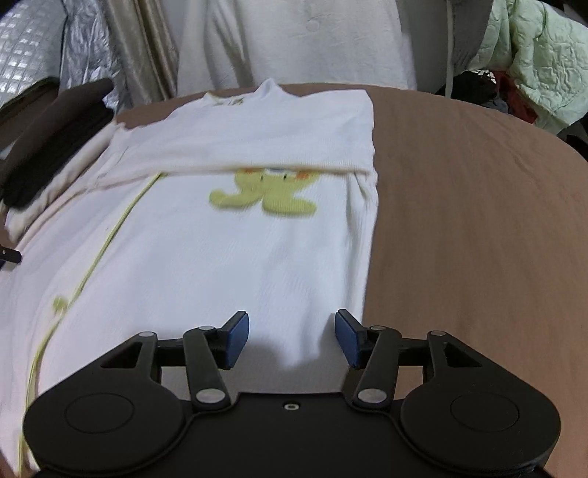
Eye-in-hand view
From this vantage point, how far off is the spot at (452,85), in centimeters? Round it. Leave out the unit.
66
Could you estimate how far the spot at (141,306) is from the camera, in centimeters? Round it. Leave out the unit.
17
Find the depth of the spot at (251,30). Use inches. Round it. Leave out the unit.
24
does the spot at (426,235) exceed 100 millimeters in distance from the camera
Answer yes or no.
Yes
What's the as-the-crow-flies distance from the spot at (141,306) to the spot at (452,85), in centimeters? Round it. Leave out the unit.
101
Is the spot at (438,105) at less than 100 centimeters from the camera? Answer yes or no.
Yes
